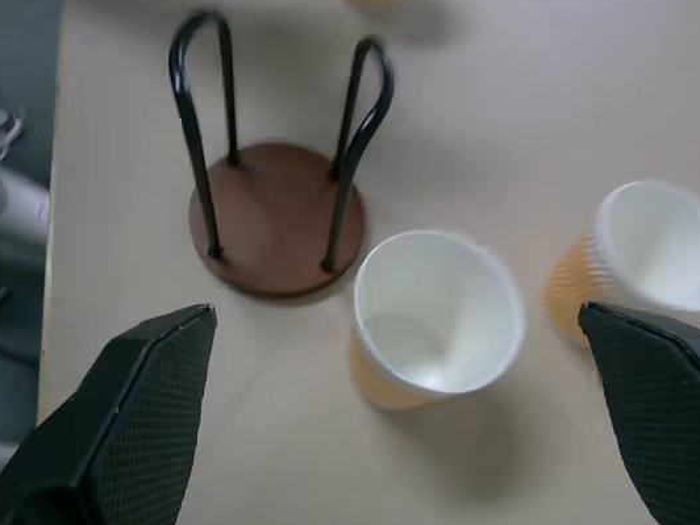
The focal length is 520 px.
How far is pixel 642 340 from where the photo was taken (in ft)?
0.270

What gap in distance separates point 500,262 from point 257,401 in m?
0.168

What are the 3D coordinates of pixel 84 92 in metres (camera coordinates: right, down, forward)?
(-0.170, -0.109, 0.328)

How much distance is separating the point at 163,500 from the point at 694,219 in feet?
0.951

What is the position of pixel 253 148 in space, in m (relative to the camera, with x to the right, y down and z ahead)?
(-0.061, -0.072, 0.325)

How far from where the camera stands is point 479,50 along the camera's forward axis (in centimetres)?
39.7

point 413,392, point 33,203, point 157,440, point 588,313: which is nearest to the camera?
point 157,440

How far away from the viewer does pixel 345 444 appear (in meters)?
0.266

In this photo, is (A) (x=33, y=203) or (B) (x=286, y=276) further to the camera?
(A) (x=33, y=203)

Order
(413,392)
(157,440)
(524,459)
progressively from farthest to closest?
1. (524,459)
2. (413,392)
3. (157,440)

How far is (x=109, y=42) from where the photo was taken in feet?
1.138

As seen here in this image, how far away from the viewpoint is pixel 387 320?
291mm

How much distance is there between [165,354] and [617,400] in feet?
0.249

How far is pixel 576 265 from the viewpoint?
0.909 feet

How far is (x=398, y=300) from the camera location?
276mm

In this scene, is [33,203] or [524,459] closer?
[524,459]

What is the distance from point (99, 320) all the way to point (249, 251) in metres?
0.087

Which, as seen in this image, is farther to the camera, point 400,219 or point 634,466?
point 400,219

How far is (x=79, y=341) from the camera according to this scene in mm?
265

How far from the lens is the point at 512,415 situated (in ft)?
0.934

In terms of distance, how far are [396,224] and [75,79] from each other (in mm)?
227

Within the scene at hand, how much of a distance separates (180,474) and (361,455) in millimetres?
198

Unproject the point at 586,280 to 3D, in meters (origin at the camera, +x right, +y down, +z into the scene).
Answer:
(0.123, 0.010, 0.272)
